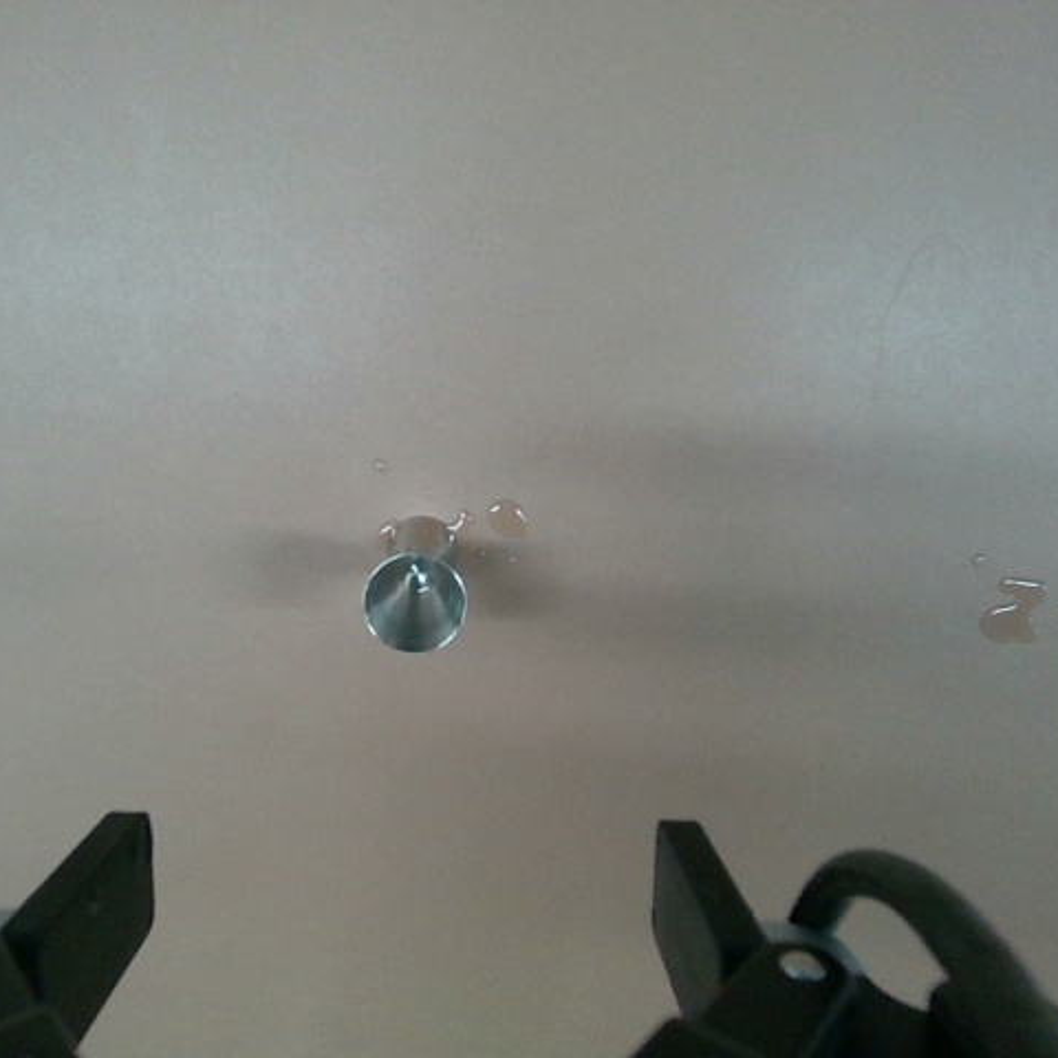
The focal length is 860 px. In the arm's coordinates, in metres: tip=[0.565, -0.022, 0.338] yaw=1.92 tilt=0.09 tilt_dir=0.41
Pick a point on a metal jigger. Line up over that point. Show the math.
Metal jigger: pixel (417, 600)
Where the gripper would land: (432, 579)
Gap right in the picture: about -0.008 m
Gap up in the picture: about -0.010 m
Picture right, in the arm's axes = (cos(yaw), sin(yaw)) = (cos(1.92), sin(1.92)) = (-0.342, 0.940)
Picture up, in the arm's axes = (-sin(yaw), cos(yaw)) = (-0.940, -0.342)
Move = gap right * picture right + gap up * picture up = -0.008 * (-0.342, 0.940) + (-0.010) * (-0.940, -0.342) = (0.012, -0.004) m
Goal = tip + move = (0.565, -0.022) + (0.012, -0.004) = (0.577, -0.026) m
Length of the move = sqrt(0.012^2 + (-0.004)^2) = 0.013 m
Lined up before moving (within 0.02 m)? 0.013 < 0.02, so yes
